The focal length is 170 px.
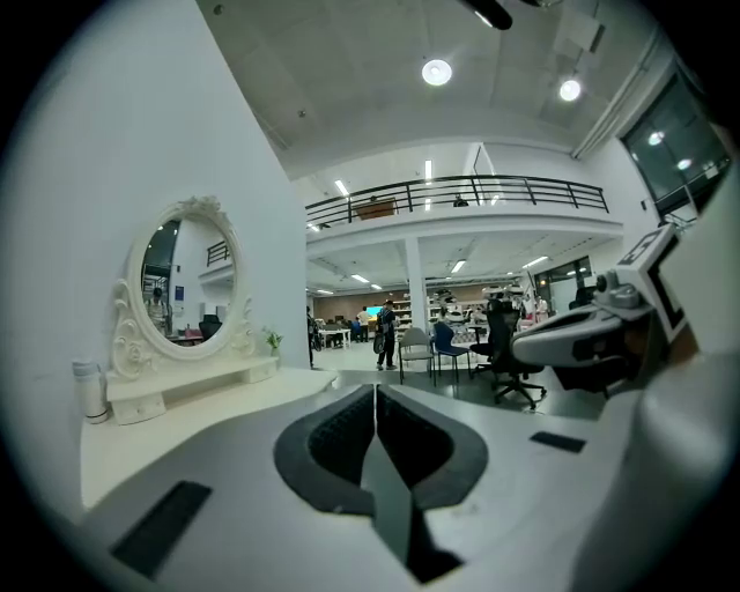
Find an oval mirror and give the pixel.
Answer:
(189, 285)

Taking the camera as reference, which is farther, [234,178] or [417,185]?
[417,185]

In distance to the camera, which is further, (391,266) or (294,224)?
(391,266)

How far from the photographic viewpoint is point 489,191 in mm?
2806

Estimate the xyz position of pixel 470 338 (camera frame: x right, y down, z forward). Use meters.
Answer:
(1.651, 0.681, 2.668)

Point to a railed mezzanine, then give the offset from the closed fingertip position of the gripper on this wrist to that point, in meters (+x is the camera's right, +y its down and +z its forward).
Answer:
[463,191], offset (1.860, -2.243, 2.893)

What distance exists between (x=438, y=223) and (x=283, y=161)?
4.636 m

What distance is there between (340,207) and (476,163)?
3956mm

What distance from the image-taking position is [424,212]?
2920 millimetres

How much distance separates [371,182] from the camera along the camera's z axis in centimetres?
476.7

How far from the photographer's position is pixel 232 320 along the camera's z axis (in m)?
0.710

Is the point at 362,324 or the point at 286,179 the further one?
the point at 362,324

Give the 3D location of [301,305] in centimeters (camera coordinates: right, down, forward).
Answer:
(-57.1, 6.5, 134.7)

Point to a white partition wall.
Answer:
(184, 152)

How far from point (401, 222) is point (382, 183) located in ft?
9.186

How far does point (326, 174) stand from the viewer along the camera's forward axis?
4.438 metres

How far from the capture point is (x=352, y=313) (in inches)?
221.62

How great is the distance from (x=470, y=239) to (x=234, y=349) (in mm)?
3987

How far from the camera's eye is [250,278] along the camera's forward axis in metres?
0.843

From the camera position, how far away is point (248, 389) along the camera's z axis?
0.598 m
